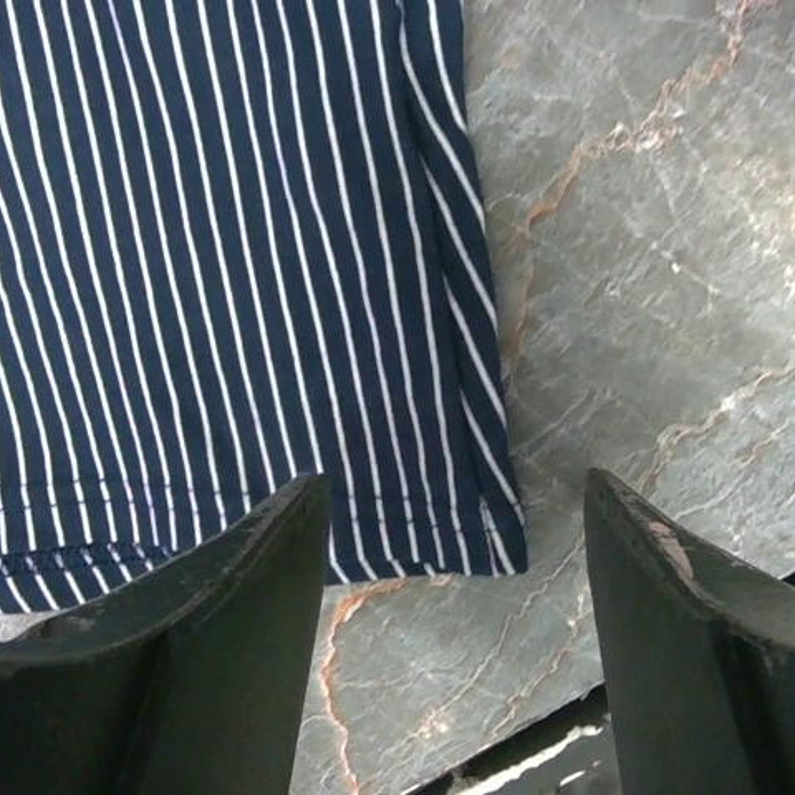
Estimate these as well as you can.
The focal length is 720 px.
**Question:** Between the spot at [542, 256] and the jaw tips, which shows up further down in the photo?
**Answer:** the jaw tips

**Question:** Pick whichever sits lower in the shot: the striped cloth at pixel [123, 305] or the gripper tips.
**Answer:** the gripper tips

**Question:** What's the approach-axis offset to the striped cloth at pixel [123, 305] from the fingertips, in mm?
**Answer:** 38 millimetres

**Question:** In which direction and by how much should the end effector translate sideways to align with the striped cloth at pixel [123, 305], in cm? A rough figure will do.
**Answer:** 7 centimetres left

